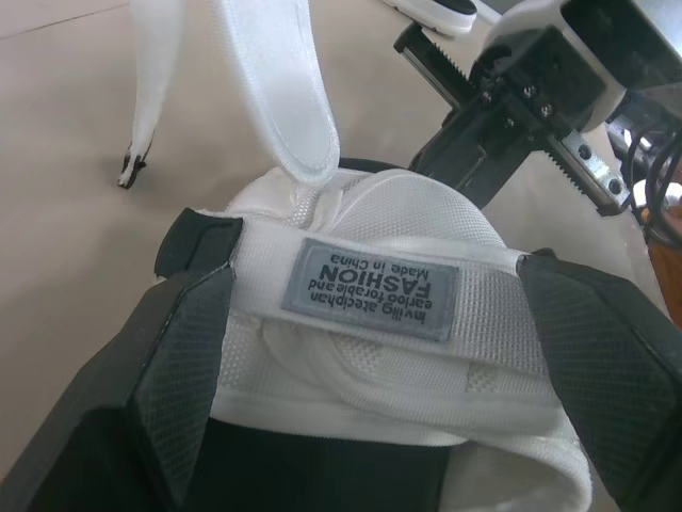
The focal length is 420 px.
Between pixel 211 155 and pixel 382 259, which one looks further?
pixel 211 155

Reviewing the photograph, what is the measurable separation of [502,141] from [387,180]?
74 millimetres

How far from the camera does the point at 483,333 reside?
0.093 meters

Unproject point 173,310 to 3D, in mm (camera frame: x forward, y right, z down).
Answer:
(68, -28, 9)

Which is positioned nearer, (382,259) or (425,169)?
(382,259)

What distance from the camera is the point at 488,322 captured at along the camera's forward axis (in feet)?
0.310

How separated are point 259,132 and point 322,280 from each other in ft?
0.135

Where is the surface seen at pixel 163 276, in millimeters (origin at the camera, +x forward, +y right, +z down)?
(103, -45, 6)

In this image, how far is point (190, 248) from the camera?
0.106m

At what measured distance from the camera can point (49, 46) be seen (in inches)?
7.75

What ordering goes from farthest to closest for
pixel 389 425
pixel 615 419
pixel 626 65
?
1. pixel 626 65
2. pixel 389 425
3. pixel 615 419

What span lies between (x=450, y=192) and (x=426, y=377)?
6.7 cm

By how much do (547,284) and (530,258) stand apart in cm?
1.0

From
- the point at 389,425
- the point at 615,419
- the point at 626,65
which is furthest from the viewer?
the point at 626,65

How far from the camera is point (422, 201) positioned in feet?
0.424

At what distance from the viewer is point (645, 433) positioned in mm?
60

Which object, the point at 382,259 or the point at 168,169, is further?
the point at 168,169

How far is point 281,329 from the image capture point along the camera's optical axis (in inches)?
3.82

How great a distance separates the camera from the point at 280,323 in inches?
3.81

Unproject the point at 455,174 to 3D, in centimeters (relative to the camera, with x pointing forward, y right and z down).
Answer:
(17.6, 4.7, -3.3)

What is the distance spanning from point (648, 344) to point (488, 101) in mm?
141

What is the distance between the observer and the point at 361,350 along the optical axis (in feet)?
0.305

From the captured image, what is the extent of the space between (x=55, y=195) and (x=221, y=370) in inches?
4.05
